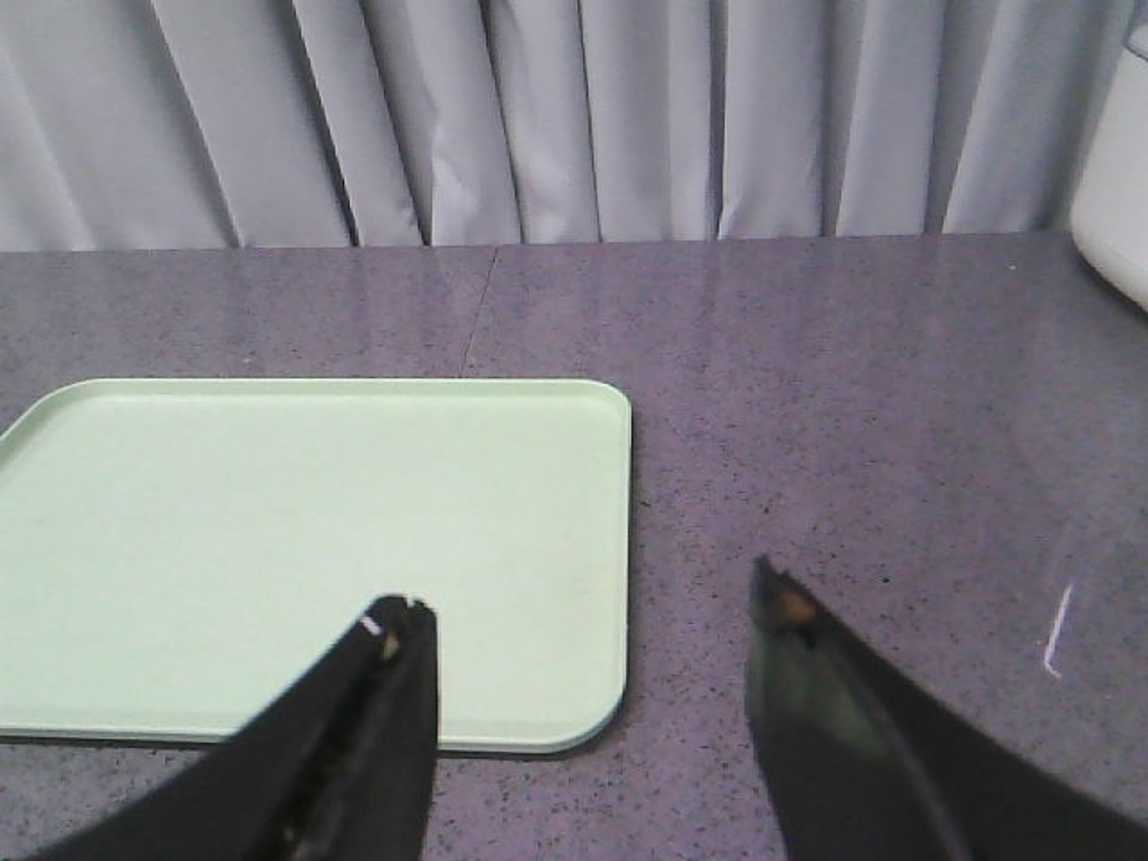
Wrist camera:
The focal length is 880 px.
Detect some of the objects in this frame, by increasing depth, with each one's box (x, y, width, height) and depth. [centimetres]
1. light green tray: [0, 380, 631, 372], 45.3 cm
2. white cylindrical object: [1071, 47, 77, 262], 61.1 cm
3. gray curtain: [0, 0, 1132, 249], 73.5 cm

